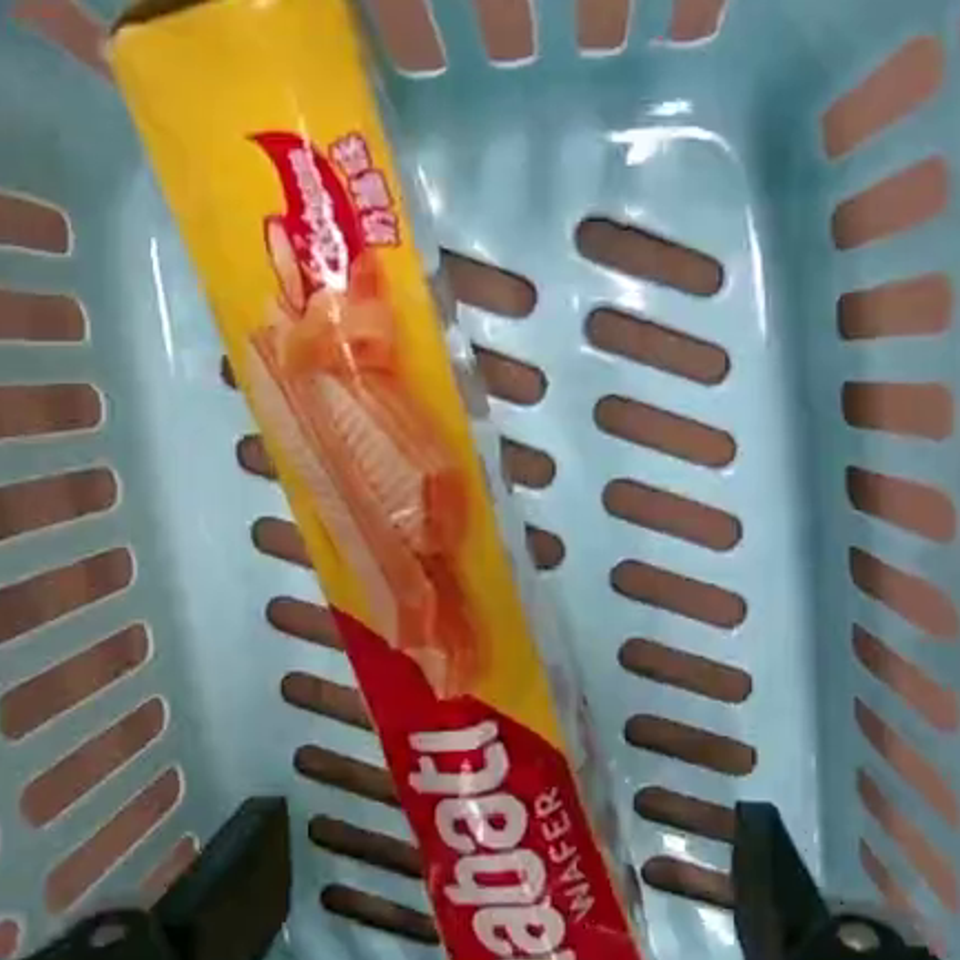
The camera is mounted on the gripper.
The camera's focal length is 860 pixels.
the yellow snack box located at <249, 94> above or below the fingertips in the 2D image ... Above
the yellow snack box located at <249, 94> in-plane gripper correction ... Left by 3 cm, up by 12 cm
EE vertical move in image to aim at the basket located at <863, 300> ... Up
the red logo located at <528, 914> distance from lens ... 14 cm
